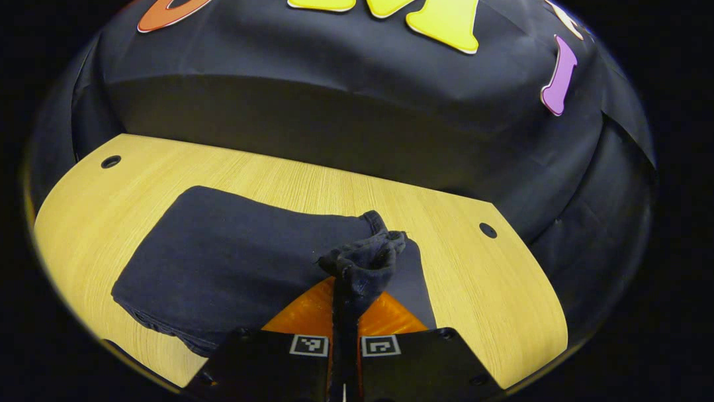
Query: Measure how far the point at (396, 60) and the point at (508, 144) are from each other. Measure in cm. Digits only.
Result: 35.6
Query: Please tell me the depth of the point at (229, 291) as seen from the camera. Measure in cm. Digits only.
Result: 15.4
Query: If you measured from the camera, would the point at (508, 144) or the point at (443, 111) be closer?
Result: point at (443, 111)
